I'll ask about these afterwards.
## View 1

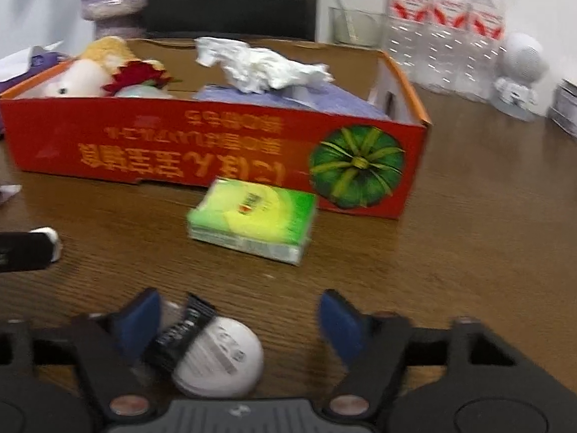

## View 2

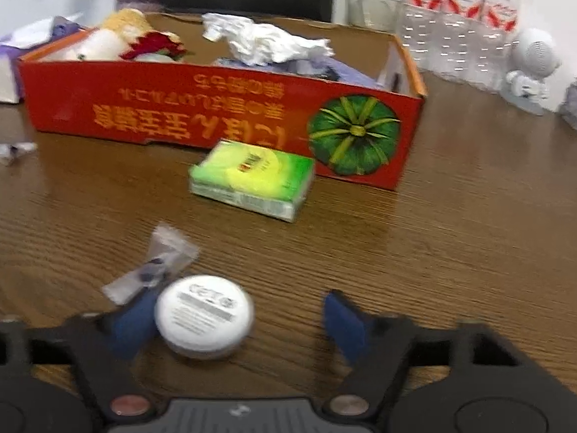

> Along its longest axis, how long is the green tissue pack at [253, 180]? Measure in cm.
6.7 cm
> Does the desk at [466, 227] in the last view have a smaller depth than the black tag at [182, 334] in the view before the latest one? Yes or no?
No
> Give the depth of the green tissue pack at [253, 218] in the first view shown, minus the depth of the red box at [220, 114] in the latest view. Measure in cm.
-4.1 cm
